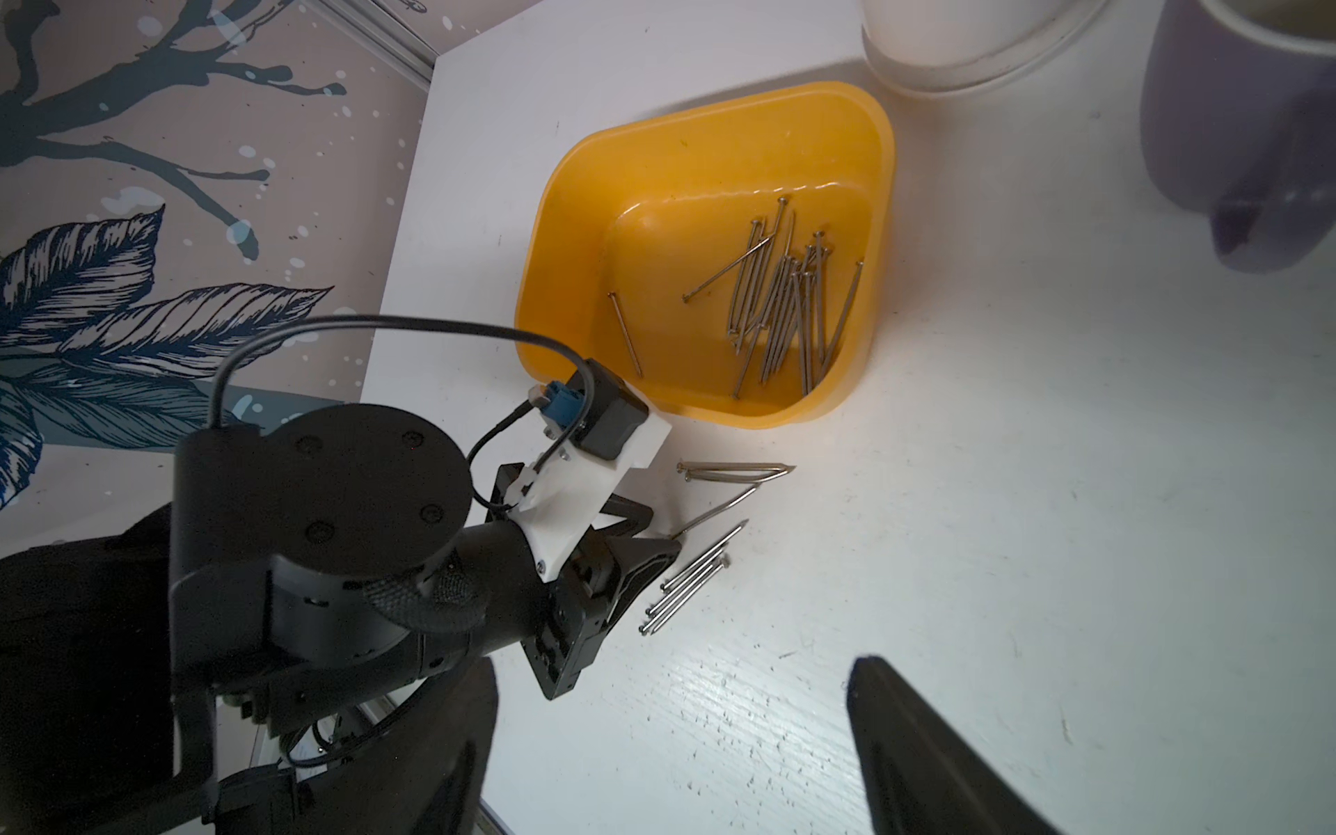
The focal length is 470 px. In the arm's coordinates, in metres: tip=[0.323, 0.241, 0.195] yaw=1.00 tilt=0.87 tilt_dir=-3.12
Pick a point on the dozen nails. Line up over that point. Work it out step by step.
Dozen nails: at (781, 304)
Going straight down, the gripper lands at: (865, 588)
Offset right in the picture ~ -0.036 m
Offset up in the picture ~ 0.155 m
Picture right, in the arm's axes = (cos(yaw), sin(yaw)) = (cos(1.00), sin(1.00)) = (0.540, 0.841)
Picture up, in the arm's axes = (-sin(yaw), cos(yaw)) = (-0.841, 0.540)
Move = offset right * picture right + offset up * picture up = -0.036 * (0.540, 0.841) + 0.155 * (-0.841, 0.540) = (-0.150, 0.053) m
Goal = tip + move = (0.323, 0.241) + (-0.150, 0.053) = (0.173, 0.294) m
Distance to move = sqrt((-0.150)**2 + 0.053**2) = 0.159 m
Lined up before moving (within 0.02 m)? 0.159 >= 0.02, so no
